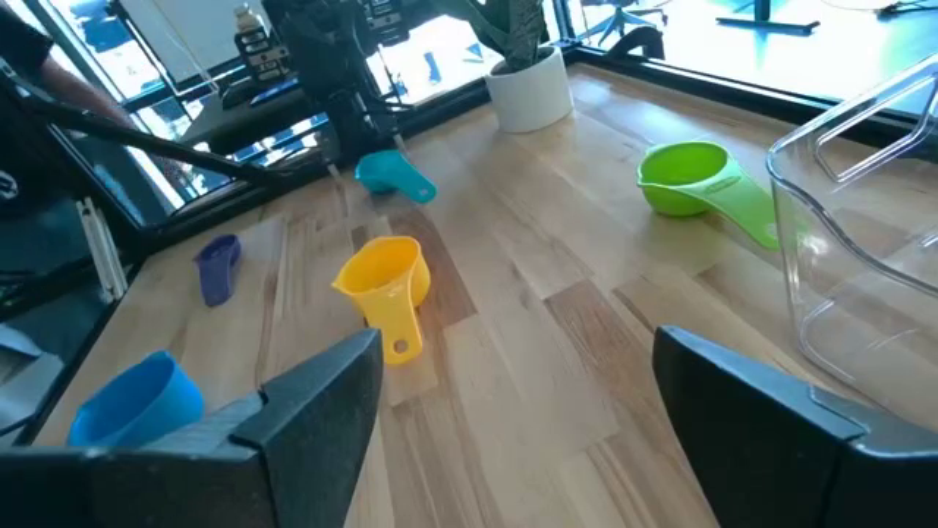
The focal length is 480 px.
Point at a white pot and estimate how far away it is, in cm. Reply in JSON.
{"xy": [532, 101], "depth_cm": 57.2}
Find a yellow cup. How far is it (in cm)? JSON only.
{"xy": [378, 272], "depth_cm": 39.5}
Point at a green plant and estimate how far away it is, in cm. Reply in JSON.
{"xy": [509, 27], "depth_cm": 52.6}
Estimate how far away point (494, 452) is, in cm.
26.1
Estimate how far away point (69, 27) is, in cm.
284.5
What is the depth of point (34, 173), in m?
0.642
